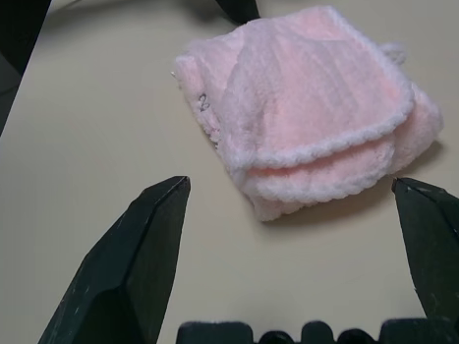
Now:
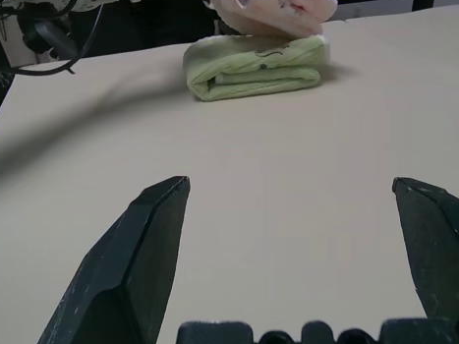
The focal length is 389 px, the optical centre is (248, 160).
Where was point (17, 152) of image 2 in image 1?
[86, 2]
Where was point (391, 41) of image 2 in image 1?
out of view
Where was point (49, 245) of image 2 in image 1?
[123, 76]
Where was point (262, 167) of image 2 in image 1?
hidden
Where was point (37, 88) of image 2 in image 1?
out of view
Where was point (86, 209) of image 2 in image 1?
[153, 51]
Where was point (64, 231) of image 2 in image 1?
[135, 66]
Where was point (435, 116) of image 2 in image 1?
out of view
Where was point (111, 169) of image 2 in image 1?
[173, 20]
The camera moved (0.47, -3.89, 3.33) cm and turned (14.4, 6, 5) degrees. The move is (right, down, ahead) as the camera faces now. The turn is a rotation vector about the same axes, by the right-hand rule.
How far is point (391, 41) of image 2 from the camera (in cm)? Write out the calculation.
In image 1: out of view, so can't triangulate
Depth ≈ 65.4 cm
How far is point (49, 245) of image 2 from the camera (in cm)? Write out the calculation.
In image 1: (123, 76)
Lens distortion: small
Without the rotation = (123, 76) rotated by (-14.4, -6, -5) degrees = (76, 187)
Shift in y = 187 - 245 = -58 px
Pixels from centre = 187 - 160 = 27 px
Depth = (focal length × move down - pixels from centre × move ahead) / shift = (389 × (-3.89) - 27 × 3.33) / (-58) = (-1513.21 - 89.91) / (-58) = -1603.12 / (-58) = 27.6 cm
